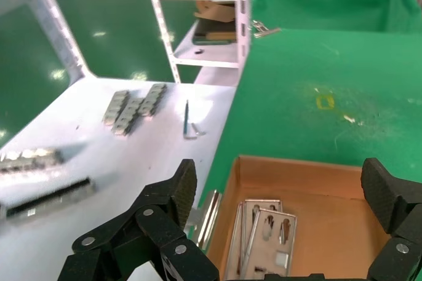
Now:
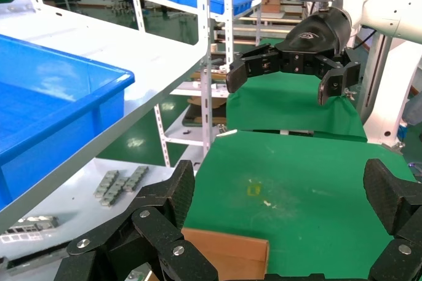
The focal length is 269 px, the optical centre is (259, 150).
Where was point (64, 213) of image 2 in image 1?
[69, 146]
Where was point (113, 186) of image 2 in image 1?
[125, 109]
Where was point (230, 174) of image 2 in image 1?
[286, 82]
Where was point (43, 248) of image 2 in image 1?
[50, 190]
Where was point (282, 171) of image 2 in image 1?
[357, 76]
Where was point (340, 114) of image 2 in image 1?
[398, 9]
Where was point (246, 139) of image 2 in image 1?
[297, 38]
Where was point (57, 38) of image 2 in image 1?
out of view
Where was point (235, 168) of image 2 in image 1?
[291, 75]
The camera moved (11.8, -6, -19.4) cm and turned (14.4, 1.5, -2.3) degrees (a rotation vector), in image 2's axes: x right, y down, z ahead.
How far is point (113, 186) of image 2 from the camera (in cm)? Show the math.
Match in image 1: (125, 109)
Lens distortion: small
Corrected for the turn = (125, 109) rotated by (-14.4, -1.5, 2.3) degrees = (118, 171)
Shift in y = 171 - 186 = -15 px
Pixels from centre = 171 - 150 = 21 px
Depth = (focal length · move down - pixels from centre · move ahead) / shift = (269 · (-6) - 21 · (-19.4)) / (-15) = (-1614 - (-407.4)) / (-15) = -1206.6 / (-15) = 80.4 cm
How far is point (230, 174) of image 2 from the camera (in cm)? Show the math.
Match in image 1: (286, 82)
Lens distortion: small
Corrected for the turn = (286, 82) rotated by (-14.4, -1.5, 2.3) degrees = (279, 152)
Shift in x = 279 - 230 = 49 px
Pixels from centre = 279 - 259 = 20 px
Depth = (focal length · move right - pixels from centre · move ahead) / shift = (269 · 11.8 - 20 · (-19.4)) / 49 = (3174.2 - (-388)) / 49 = 3562.2 / 49 = 72.7 cm
